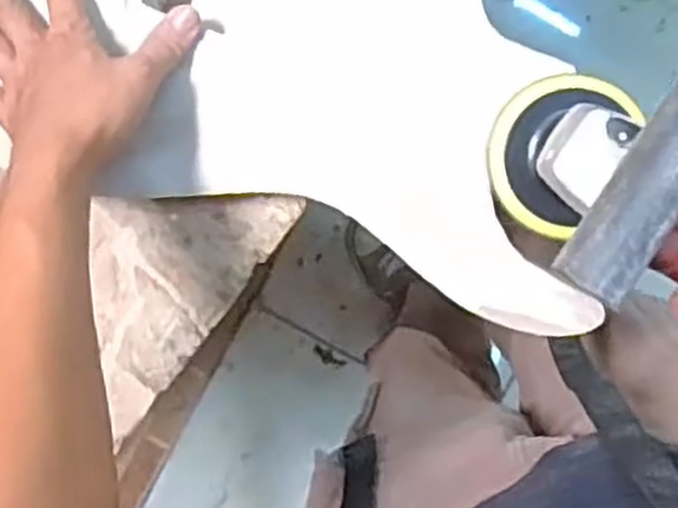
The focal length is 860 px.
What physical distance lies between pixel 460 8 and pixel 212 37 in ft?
0.499

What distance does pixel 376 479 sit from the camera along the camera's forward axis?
1.924 feet

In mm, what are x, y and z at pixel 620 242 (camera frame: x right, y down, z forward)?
(115, -5, 353)

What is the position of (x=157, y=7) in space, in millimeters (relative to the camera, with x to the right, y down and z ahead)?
(-114, -155, 528)

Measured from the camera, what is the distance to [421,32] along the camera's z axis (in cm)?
51.5

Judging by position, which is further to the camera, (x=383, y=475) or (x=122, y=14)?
(x=383, y=475)

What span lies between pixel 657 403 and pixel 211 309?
0.992 ft

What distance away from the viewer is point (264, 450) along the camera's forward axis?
1346 millimetres

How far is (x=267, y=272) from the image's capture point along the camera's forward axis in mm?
1289

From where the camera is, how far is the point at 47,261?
1.265 feet

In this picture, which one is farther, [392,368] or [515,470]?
[392,368]

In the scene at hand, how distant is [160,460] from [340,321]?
33.9cm

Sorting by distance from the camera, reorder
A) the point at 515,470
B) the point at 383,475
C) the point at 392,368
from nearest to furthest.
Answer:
the point at 515,470
the point at 383,475
the point at 392,368

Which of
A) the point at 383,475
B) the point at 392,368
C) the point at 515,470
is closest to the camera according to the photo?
the point at 515,470

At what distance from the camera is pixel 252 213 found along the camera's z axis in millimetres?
575

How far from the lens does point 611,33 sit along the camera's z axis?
3.775 ft

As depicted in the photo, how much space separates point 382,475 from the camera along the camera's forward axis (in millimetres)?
585

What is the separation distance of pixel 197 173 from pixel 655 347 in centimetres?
37.4

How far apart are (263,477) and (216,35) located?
3.148ft

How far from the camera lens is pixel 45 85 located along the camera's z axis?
459mm

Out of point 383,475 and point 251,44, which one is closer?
point 251,44

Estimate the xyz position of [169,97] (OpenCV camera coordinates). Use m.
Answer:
(-0.104, -0.096, 0.518)

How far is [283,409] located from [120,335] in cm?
76.3
